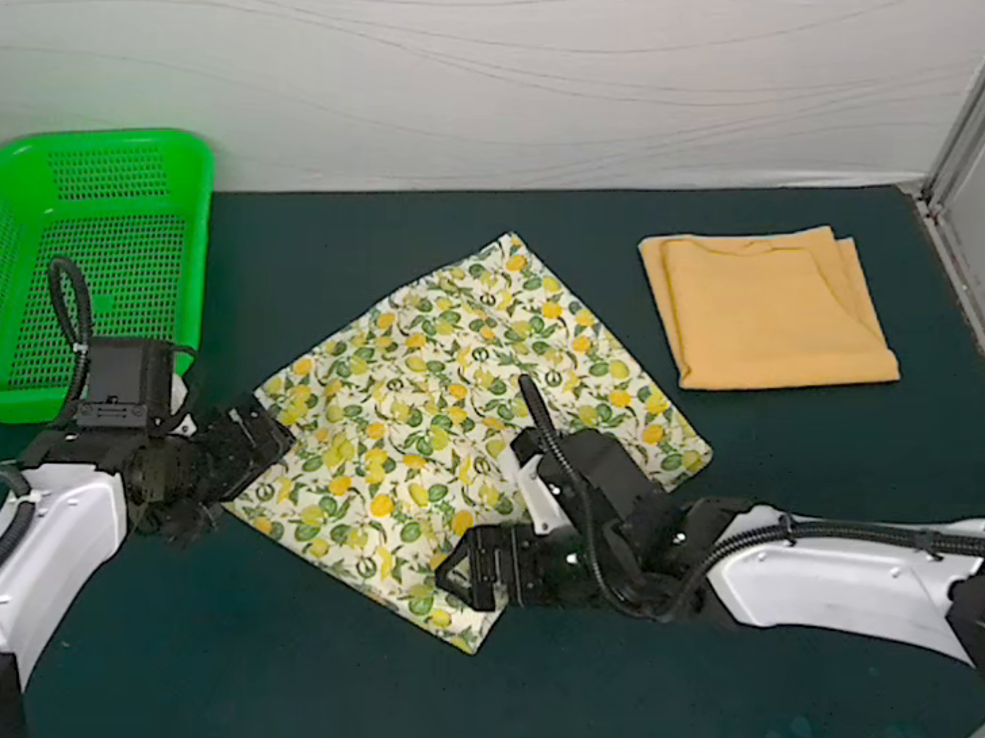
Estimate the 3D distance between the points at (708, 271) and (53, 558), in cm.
82.2
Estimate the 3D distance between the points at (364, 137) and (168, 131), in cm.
24.0
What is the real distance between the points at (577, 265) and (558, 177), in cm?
14.3
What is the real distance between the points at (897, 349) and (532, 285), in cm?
40.4
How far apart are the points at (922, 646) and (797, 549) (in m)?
0.08
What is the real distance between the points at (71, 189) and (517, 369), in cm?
58.7
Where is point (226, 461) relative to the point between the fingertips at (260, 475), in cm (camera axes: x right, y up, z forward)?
-1.0, 3.0, -10.0
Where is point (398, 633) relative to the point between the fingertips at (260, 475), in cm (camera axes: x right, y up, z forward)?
12.5, -14.1, -0.7
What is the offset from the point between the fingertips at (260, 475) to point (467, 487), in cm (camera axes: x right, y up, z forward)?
19.0, -2.4, 6.3
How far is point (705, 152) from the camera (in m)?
1.24
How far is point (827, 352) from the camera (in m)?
1.06
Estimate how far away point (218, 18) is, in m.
1.08
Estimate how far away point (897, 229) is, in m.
1.24
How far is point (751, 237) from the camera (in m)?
1.17
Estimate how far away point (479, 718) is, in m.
0.87
